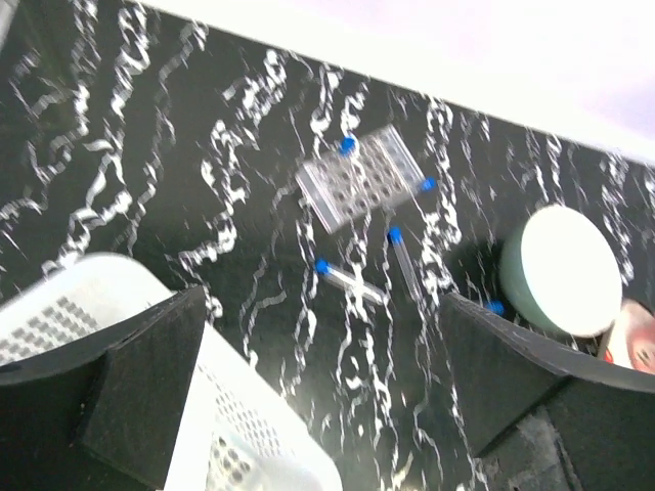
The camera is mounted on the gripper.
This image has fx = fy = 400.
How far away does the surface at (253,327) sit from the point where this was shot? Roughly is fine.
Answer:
Close to 40cm.
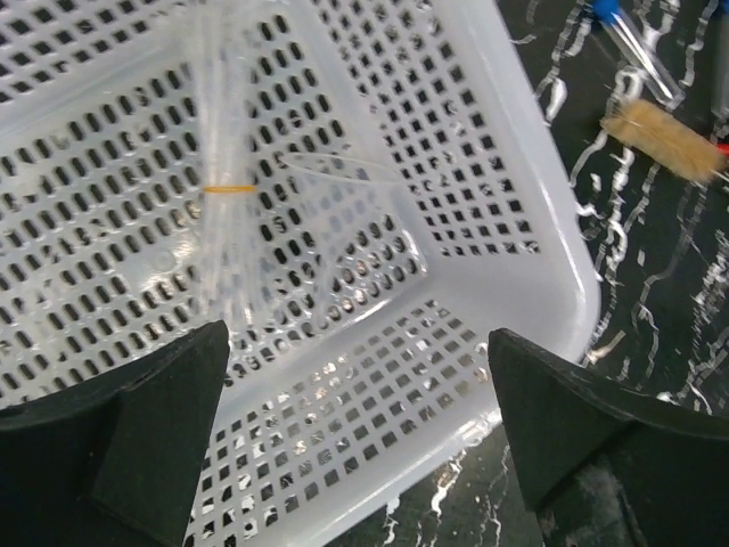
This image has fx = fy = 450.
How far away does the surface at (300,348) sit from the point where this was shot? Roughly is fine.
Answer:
Close to 27cm.
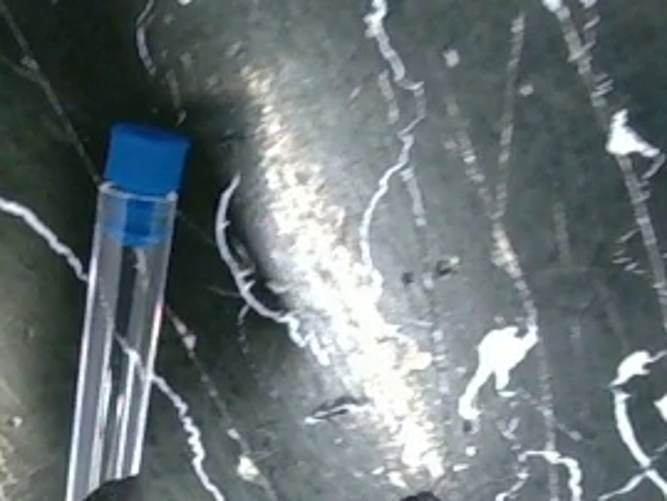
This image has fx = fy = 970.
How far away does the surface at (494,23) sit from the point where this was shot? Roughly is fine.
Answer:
Close to 18cm.
